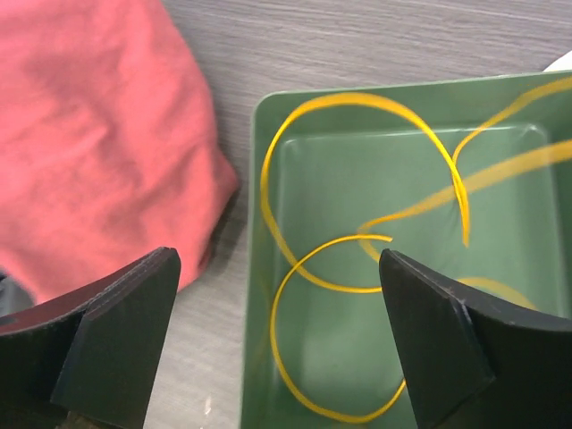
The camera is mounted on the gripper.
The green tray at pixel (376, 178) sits 24.0 cm from the camera.
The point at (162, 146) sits 21.3 cm from the camera.
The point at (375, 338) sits 22.2 cm from the camera.
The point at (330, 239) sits 23.9 cm from the camera.
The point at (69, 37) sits 18.9 cm from the camera.
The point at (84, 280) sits 21.4 cm from the camera.
